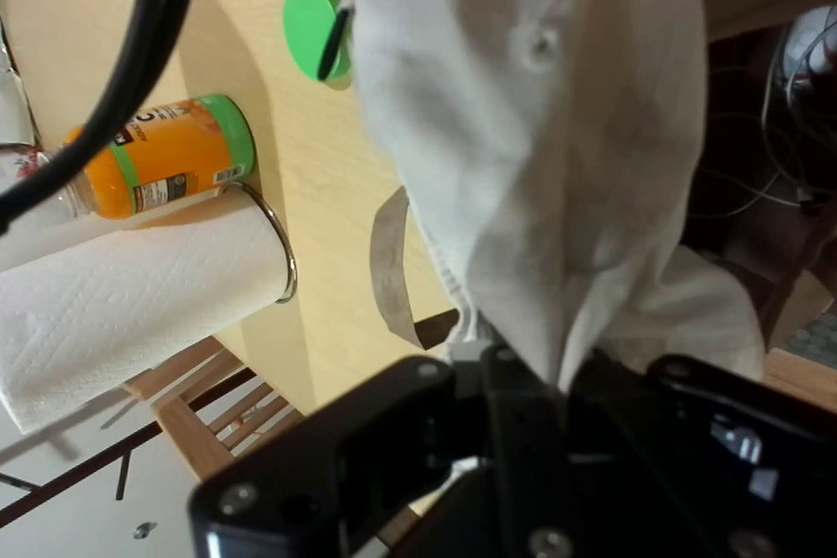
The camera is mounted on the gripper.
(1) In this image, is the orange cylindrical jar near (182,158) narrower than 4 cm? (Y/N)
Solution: N
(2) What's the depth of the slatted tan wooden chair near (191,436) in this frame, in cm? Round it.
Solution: 98 cm
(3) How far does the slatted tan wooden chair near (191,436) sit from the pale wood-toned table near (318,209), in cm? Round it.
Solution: 62 cm
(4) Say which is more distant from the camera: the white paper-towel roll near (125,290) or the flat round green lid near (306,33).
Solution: the white paper-towel roll
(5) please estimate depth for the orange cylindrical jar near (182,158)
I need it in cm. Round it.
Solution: 53 cm
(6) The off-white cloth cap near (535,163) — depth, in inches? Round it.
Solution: 5 in
